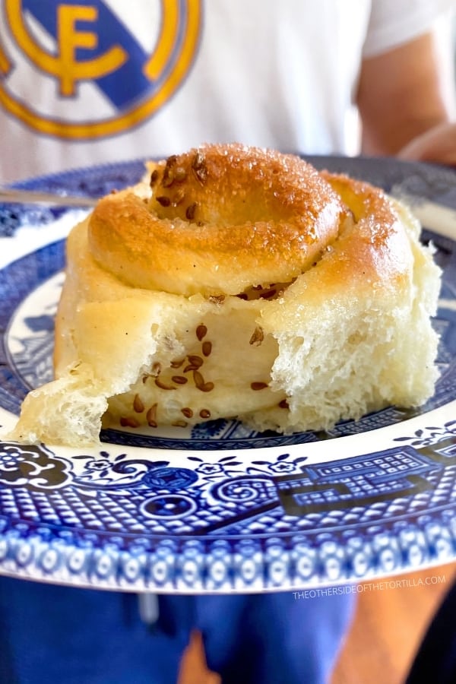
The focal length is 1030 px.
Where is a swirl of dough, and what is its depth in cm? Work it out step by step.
Location: (219, 223)
Opposite edges: (91, 242), (342, 205)
Apparent span = sqrt((342 - 91)^2 + (242 - 205)^2) = 254 px
Actual span ≈ 6.0 cm
Distance from the camera = focal length * actual span / apparent span = 1030 * 6.0 / 254 = 24.3 cm
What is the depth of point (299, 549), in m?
0.18
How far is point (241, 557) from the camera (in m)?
0.18
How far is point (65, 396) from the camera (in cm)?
22.4
